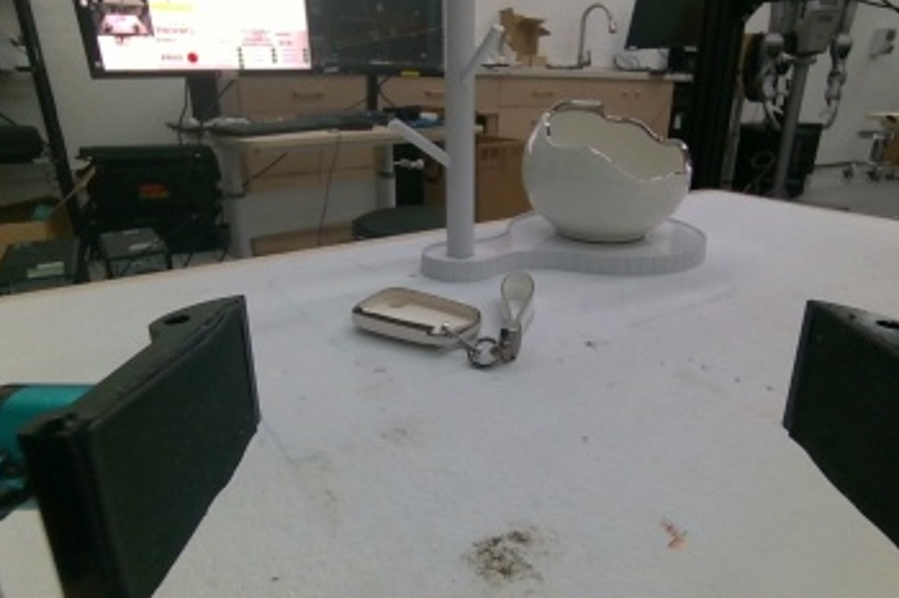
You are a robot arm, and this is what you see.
width (the white egg-shaped bowl): 12.7 centimetres.
viewer distance to the white egg-shaped bowl: 40.6 centimetres.
